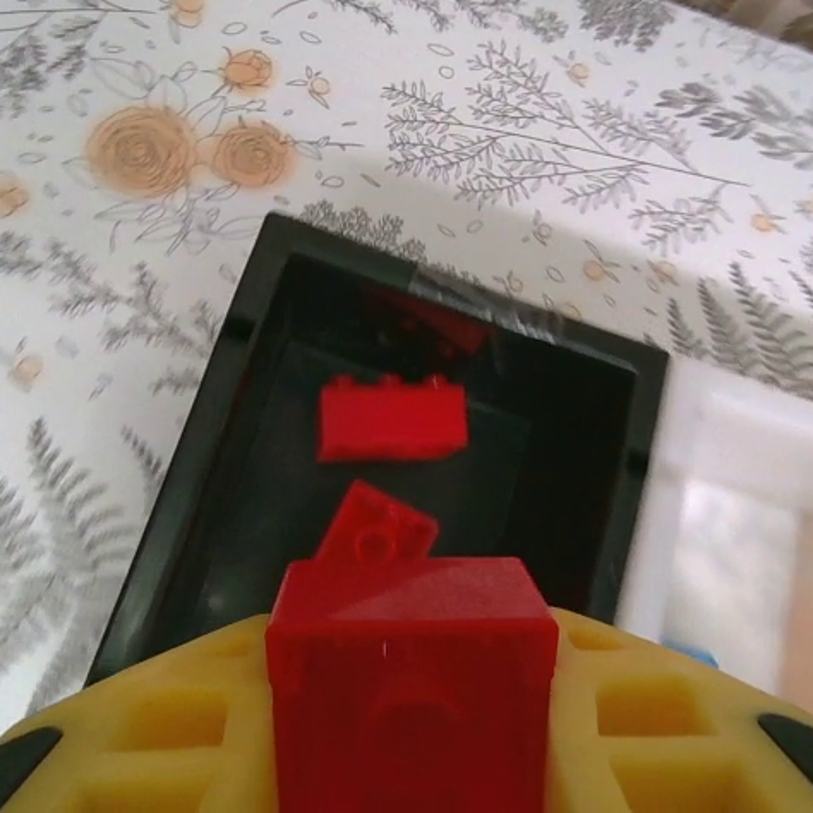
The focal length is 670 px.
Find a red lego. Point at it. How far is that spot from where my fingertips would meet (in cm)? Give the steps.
Where the fingertips would meet: pixel (408, 646), depth: about 9.4 cm
Red lego: pixel (412, 676), depth: about 6.8 cm
Forward = object depth - fingertip depth = 6.8 - 9.4 = -2.6 cm
Right of the fingertips: about 0.0 cm
Down from the fingertips: about -0.6 cm
Straight-line distance = sqrt(forward^2 + right^2 + down^2) = sqrt((-2.6)^2 + 0.0^2 + (-0.6)^2) = 2.7 cm
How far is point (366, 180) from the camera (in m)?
0.271
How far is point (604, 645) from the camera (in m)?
0.079
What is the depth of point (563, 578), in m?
0.190
